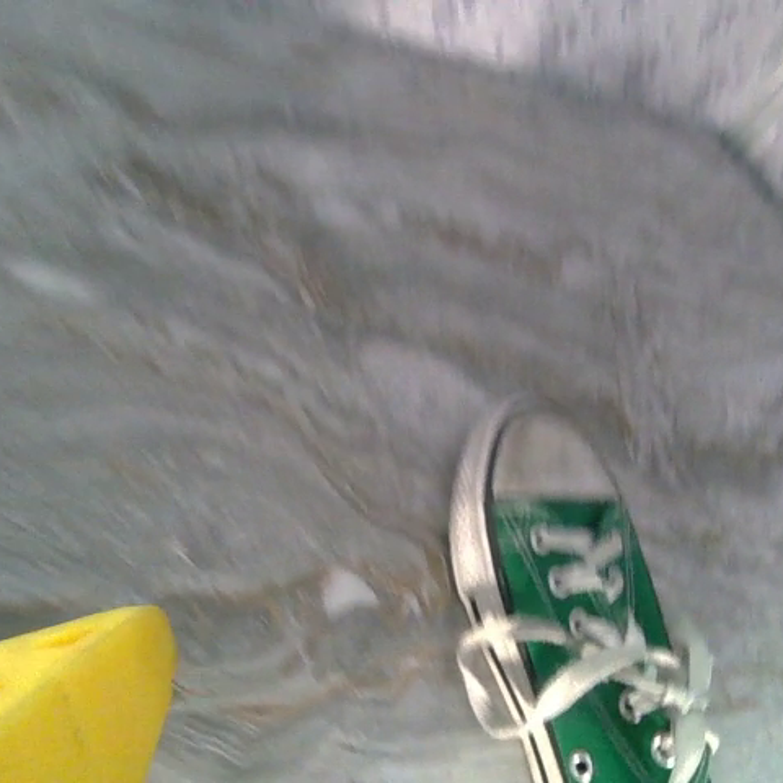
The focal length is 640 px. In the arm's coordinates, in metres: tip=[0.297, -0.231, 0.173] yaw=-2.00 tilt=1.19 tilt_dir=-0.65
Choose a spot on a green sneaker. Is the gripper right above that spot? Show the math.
Green sneaker: pixel (599, 681)
Spot straight below the gripper: (254, 781)
Gap right in the image ≈ 0.113 m
Gap up in the image ≈ 0.036 m
Image right, in the arm's axes = (cos(yaw), sin(yaw)) = (cos(-2.00), sin(-2.00)) = (-0.416, -0.909)
Image up, in the arm's axes = (-sin(yaw), cos(yaw)) = (0.909, -0.416)
Move = gap right · image right + gap up · image up = 0.113 · (-0.416, -0.909) + 0.036 · (0.909, -0.416) = (-0.014, -0.118) m
Target = tip + move = (0.297, -0.231) + (-0.014, -0.118) = (0.283, -0.349) m
Length of the move = √((-0.014)² + (-0.118)²) = 0.119 m
Lined up (within 0.02 m)? 0.119 ≥ 0.02, so no
